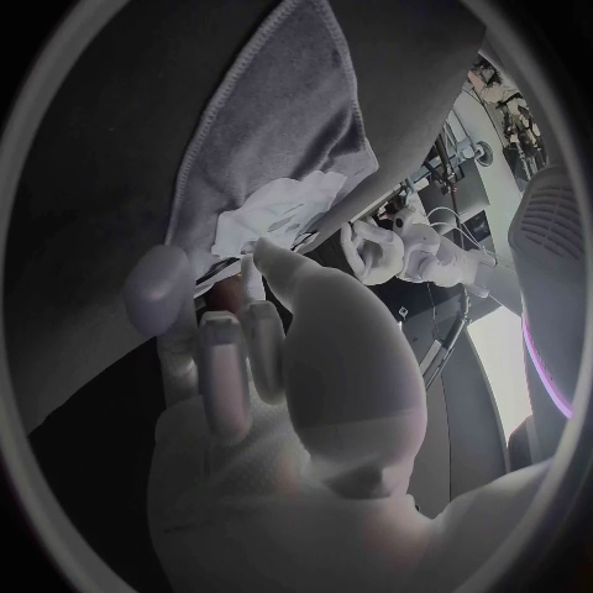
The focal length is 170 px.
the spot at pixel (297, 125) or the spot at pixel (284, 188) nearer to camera The spot at pixel (297, 125).
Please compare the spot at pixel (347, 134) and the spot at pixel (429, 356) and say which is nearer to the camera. The spot at pixel (347, 134).
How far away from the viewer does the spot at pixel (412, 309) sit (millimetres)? 2021 millimeters.
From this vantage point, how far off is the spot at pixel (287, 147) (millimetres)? 116 millimeters.
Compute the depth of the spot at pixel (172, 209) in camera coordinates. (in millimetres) 98 millimeters.
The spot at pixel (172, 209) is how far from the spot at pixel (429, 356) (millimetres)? 927 millimeters.
